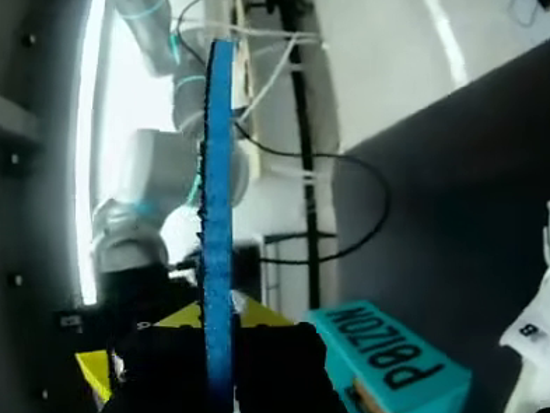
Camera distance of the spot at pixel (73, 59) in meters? approx. 2.44 m
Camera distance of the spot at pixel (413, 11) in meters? approx. 1.25 m
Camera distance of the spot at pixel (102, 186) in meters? approx. 2.79 m
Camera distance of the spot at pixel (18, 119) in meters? approx. 1.87 m
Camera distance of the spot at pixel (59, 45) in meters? approx. 2.39 m
